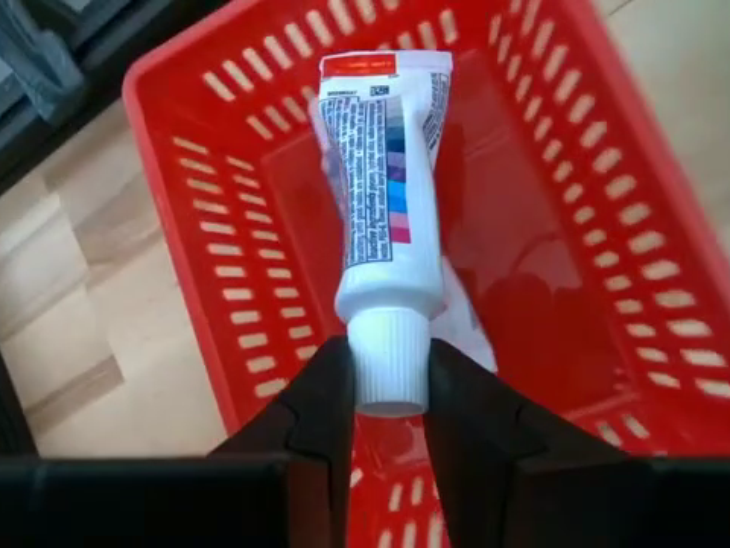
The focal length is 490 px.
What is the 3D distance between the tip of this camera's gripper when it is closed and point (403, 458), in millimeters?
62

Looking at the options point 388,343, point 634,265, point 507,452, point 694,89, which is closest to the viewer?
point 507,452

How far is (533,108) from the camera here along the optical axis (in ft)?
0.474

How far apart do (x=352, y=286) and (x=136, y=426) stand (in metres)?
0.137

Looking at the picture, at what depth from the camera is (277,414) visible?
0.070m

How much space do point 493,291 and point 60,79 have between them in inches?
6.87

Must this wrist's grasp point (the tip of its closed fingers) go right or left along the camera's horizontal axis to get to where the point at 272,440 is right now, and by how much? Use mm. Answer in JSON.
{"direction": "left", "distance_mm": 17}

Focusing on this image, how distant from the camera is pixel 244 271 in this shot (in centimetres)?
14.4

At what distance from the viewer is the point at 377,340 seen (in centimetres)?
9.5

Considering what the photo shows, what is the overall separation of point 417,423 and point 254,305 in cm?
6.4

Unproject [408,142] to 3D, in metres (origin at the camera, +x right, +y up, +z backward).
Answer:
(0.010, 0.030, -0.114)

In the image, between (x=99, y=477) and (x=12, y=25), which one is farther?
(x=12, y=25)

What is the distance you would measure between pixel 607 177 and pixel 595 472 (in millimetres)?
96

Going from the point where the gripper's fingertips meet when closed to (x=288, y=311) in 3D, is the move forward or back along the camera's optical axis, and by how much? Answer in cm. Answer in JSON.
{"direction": "forward", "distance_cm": 4.6}

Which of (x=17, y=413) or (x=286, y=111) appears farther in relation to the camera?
(x=17, y=413)

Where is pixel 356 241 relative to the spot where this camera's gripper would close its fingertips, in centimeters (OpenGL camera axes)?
(-0.7, 2.7, 0.7)

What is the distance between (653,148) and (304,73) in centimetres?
10.1

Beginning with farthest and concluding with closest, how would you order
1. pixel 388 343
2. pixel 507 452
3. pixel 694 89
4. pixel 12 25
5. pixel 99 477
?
1. pixel 12 25
2. pixel 694 89
3. pixel 388 343
4. pixel 507 452
5. pixel 99 477

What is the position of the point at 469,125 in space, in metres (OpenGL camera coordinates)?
(0.033, 0.048, -0.161)

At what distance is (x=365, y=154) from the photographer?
11.3 centimetres

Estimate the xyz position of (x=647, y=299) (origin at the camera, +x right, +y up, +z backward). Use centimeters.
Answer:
(7.0, -0.6, -12.4)

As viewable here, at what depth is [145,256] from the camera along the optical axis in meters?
0.192

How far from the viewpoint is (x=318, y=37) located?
0.144 metres

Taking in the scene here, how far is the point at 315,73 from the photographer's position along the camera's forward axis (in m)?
0.155

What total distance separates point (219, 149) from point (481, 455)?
13.0 centimetres

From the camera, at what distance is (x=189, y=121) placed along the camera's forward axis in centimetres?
14.7
